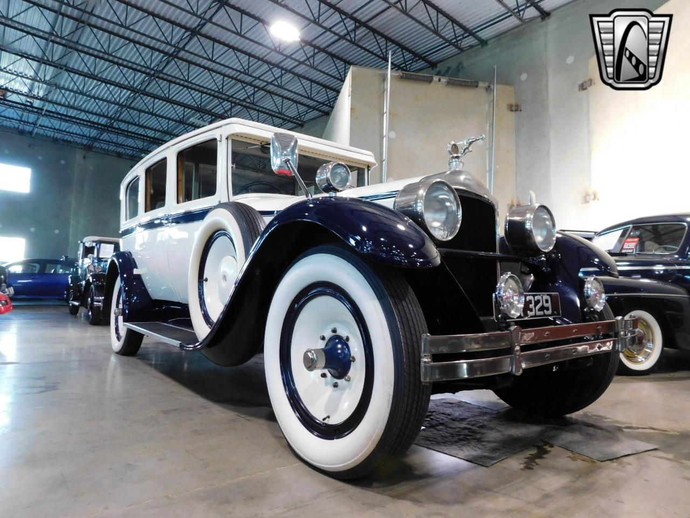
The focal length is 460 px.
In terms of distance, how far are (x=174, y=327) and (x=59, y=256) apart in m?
17.8

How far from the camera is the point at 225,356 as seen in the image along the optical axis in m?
2.46

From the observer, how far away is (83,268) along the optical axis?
9070 mm

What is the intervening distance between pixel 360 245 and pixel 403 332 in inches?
12.7

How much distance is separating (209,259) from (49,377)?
1.47 metres

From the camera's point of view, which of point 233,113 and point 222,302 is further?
point 233,113

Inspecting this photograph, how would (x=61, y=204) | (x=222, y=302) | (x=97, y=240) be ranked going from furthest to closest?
(x=61, y=204) > (x=97, y=240) > (x=222, y=302)

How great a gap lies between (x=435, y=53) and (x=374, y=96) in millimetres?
3362

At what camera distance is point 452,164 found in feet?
8.43

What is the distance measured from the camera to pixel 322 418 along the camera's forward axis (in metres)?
1.78

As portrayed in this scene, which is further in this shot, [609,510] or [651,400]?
[651,400]

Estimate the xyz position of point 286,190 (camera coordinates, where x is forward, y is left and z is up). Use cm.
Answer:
(344, 44, 51)

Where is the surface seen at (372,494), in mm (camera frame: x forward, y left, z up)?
(1549, -94, -793)

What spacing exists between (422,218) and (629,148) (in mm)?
7435

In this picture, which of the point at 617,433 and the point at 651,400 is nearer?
the point at 617,433

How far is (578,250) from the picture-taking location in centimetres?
243

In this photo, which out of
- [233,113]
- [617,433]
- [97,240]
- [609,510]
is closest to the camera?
[609,510]

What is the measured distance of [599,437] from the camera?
2223mm

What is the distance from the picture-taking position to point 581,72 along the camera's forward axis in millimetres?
8531

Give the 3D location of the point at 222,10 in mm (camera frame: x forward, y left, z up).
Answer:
(9922, 2637, 5361)

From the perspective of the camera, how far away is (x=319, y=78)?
508 inches

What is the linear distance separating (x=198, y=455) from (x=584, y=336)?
69.0 inches

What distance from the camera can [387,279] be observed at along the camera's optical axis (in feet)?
5.23
